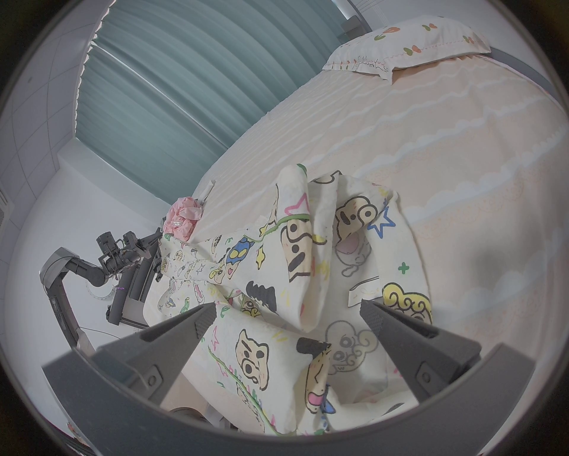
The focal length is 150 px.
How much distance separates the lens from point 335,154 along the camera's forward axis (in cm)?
20.4

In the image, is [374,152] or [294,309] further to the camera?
[374,152]

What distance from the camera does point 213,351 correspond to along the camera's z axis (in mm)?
134

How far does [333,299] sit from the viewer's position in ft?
0.381

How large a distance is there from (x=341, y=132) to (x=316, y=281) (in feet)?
0.811

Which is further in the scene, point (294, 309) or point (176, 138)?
point (176, 138)

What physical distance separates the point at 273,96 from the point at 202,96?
68.0 centimetres

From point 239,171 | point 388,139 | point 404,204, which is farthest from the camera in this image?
point 239,171

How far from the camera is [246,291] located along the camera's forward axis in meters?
0.130

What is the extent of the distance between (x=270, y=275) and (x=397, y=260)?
3.71 inches

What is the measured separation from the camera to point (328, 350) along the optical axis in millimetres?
76

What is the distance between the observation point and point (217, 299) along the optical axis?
0.177 meters

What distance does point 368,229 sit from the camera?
0.388 feet

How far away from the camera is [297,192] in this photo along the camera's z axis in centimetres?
9.6

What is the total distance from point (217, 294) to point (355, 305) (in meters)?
0.170

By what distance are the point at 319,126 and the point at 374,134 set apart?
0.155m

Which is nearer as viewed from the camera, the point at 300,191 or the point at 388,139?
the point at 300,191

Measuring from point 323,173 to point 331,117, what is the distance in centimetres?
17.9

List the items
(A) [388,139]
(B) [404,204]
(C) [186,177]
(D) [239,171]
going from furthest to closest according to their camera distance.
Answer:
(C) [186,177], (D) [239,171], (A) [388,139], (B) [404,204]

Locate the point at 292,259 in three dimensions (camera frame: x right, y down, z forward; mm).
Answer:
(5, 18, 87)

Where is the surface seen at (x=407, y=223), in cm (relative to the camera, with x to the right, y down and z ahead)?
(9.9, -0.4, 10.3)

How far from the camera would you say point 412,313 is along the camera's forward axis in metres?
0.071

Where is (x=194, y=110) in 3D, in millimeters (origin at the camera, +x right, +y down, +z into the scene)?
(-898, -1177, 1157)
